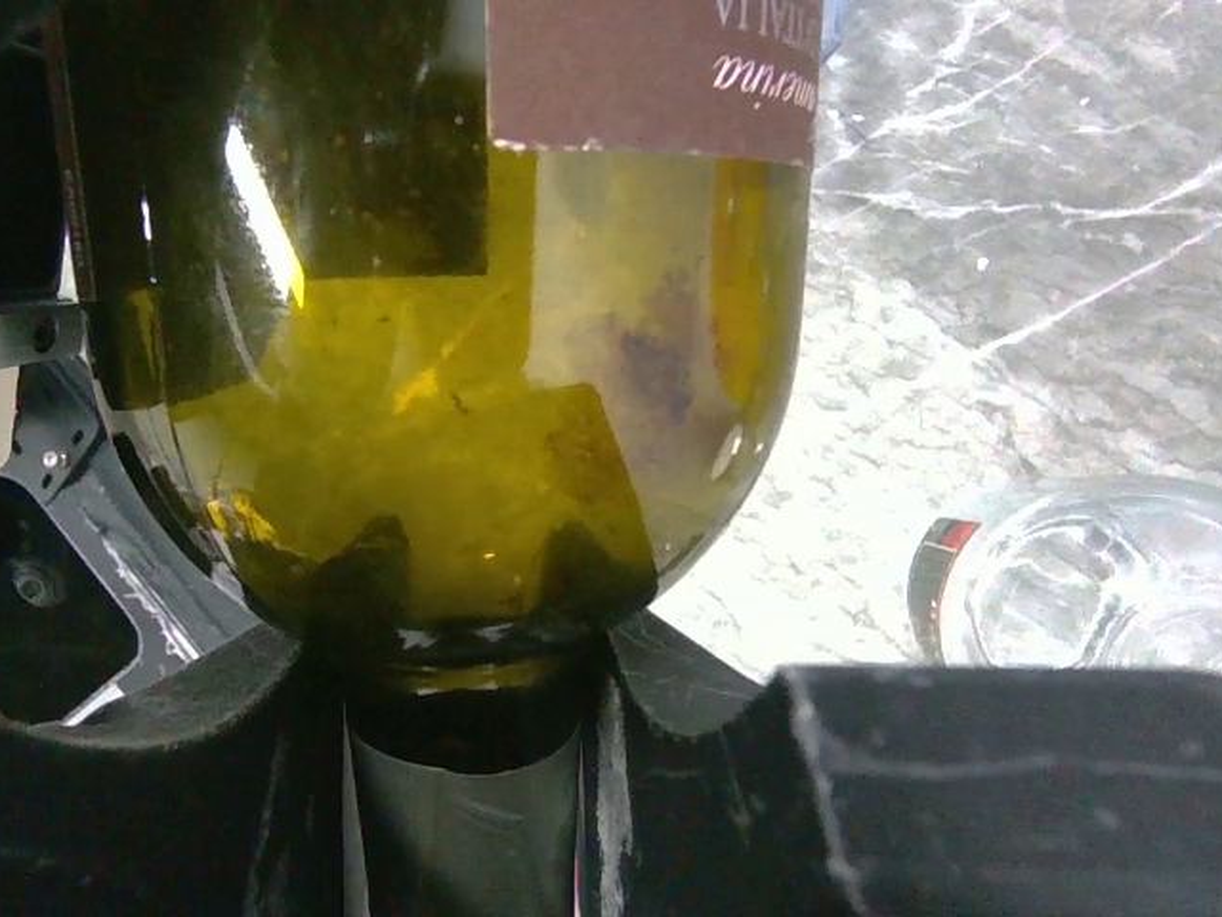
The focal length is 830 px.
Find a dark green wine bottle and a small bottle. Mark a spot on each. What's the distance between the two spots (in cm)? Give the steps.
Dark green wine bottle: at (445, 335), depth ≈ 7.3 cm
Small bottle: at (1102, 572), depth ≈ 21.2 cm
Difference in the image plane ≈ 16.3 cm
Depth difference = 21.2 − 7.3 = 13.9 cm
Total distance = √(difference in the image plane² + depth difference²) = √(16.3² + 13.9²) = 21.4 cm
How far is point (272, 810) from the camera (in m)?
0.074
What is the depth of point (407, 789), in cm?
9.8
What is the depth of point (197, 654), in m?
0.463
